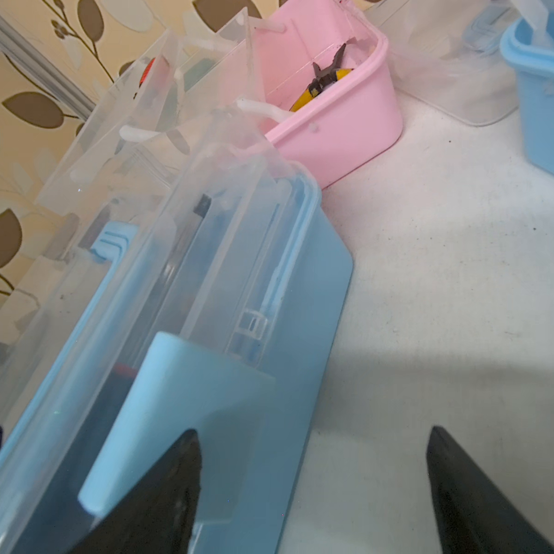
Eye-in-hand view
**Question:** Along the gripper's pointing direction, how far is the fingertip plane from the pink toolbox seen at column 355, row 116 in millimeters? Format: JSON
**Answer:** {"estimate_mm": 197}

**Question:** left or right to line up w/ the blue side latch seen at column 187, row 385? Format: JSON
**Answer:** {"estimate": "left"}

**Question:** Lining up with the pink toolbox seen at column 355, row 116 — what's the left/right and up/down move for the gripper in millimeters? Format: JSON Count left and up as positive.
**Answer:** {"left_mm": -39, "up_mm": 83}

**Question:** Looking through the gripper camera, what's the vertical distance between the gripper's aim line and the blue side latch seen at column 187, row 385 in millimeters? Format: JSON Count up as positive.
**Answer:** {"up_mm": 17}

